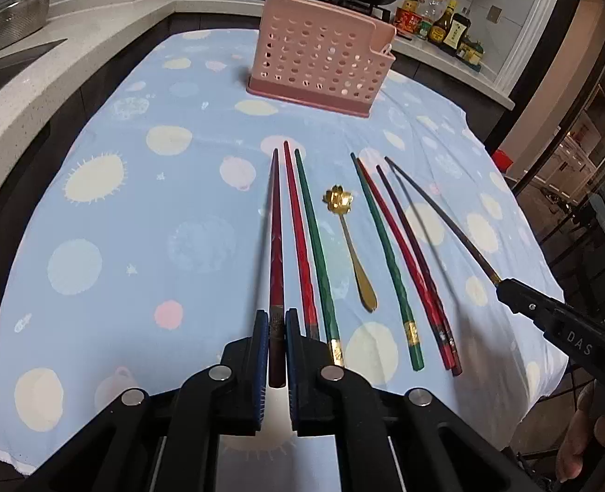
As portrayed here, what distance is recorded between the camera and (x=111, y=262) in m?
0.172

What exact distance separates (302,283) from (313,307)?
0.020m

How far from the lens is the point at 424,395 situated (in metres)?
0.063

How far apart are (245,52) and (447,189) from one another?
16.34 inches

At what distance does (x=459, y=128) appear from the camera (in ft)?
1.665

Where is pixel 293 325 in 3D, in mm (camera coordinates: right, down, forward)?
(-3, 32, 111)

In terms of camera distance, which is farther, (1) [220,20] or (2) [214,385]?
(1) [220,20]

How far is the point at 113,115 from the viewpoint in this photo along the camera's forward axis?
25.4 centimetres

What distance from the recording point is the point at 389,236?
0.260 metres

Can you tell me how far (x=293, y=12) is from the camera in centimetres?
25.0

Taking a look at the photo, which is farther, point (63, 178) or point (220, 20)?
point (220, 20)

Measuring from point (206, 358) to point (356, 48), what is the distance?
0.369 meters

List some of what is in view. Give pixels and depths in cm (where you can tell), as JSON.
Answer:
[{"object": "blue spotted cloth", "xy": [136, 244], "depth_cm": 18.6}, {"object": "pink perforated holder", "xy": [317, 63], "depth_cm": 31.1}, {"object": "gold flower spoon", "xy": [349, 239], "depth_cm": 24.4}, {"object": "metal colander", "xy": [11, 25]}, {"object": "dark red chopstick", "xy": [275, 230], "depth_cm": 21.7}]

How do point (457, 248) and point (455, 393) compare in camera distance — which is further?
point (457, 248)

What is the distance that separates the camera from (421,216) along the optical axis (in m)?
0.291

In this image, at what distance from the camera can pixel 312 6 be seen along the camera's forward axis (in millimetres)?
243

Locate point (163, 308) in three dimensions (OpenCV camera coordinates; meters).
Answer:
(-0.090, 0.042, 0.167)

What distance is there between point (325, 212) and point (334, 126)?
15.2 centimetres
